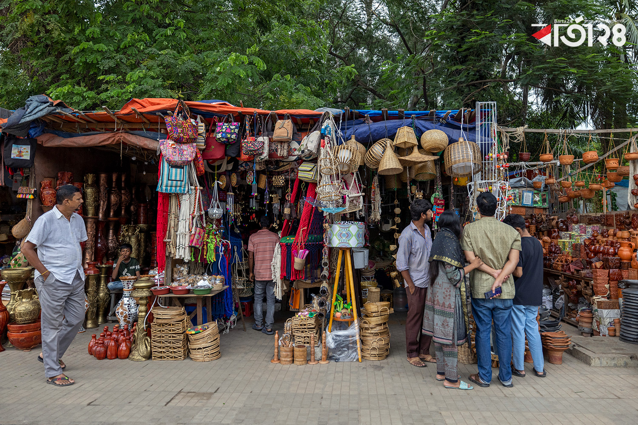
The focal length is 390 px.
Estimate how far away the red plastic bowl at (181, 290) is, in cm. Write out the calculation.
Edges: (172, 291), (189, 289)
True size ~ 21.5 cm
Size in pixels = sqrt((189 - 172)**2 + (291 - 289)**2) = 17 px
Depth = focal length * true size / size in pixels = 390 * 21.5 / 17 = 493.2 cm
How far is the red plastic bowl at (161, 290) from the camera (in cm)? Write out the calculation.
Edges: (150, 290), (170, 289)
True size ~ 23.8 cm
Size in pixels = sqrt((170 - 150)**2 + (290 - 289)**2) = 20 px
Depth = focal length * true size / size in pixels = 390 * 23.8 / 20 = 464.1 cm
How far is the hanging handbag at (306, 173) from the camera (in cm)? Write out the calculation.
Edges: (307, 161), (307, 182)
True size ~ 26.1 cm
Size in pixels = 182 - 161 = 21 px
Depth = focal length * true size / size in pixels = 390 * 26.1 / 21 = 484.7 cm
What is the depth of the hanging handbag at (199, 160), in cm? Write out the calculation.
Edges: (196, 149), (203, 174)
True size ~ 33.3 cm
Size in pixels = sqrt((203 - 196)**2 + (174 - 149)**2) = 26 px
Depth = focal length * true size / size in pixels = 390 * 33.3 / 26 = 499.5 cm
